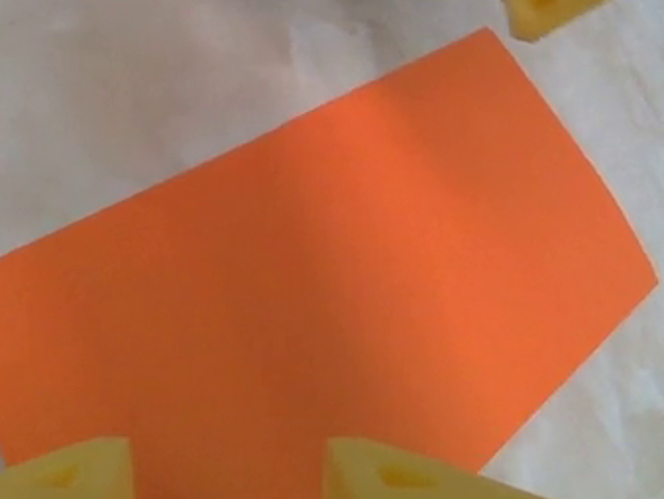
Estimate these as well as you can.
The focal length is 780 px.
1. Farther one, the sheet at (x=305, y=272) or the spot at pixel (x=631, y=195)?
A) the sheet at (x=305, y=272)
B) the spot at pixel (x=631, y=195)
B)
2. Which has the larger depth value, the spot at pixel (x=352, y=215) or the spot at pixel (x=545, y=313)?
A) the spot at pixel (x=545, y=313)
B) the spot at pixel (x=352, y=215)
A)
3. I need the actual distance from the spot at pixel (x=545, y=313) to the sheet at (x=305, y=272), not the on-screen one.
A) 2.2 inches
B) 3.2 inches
B)
